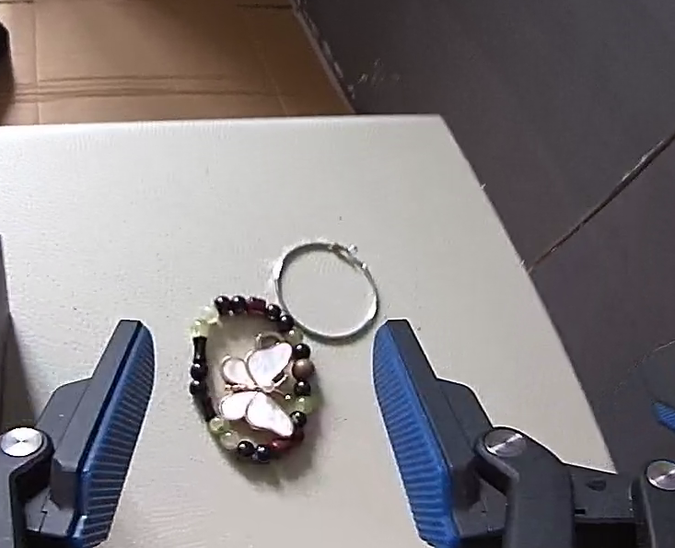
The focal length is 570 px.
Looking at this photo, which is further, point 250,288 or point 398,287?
point 398,287

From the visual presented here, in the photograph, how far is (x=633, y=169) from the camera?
578 millimetres

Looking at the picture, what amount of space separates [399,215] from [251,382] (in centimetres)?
12.9

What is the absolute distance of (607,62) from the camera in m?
0.58

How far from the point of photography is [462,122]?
0.79 meters

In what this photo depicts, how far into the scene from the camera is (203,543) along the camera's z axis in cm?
18.9

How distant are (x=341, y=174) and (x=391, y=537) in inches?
7.31

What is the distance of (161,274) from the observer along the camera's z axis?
23.4 cm

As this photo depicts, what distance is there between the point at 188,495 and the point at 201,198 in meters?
0.14

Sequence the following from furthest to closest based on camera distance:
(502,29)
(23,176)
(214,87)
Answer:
(214,87), (502,29), (23,176)

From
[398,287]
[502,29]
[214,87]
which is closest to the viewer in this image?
[398,287]

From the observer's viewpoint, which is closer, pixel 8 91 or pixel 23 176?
pixel 23 176

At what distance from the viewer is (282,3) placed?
1.12m

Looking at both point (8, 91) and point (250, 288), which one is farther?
point (8, 91)

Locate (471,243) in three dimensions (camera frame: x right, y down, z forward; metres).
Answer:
(0.076, -0.016, 0.316)

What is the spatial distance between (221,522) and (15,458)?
0.466 feet

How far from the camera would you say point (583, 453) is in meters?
0.28

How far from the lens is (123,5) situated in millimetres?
924

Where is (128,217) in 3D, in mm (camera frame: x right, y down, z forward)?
(-93, -24, 240)

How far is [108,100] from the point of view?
2.647 feet

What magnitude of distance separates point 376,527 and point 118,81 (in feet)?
2.72

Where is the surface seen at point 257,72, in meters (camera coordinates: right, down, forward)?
(-0.142, -0.364, 0.974)

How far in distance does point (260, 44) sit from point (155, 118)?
0.31 m
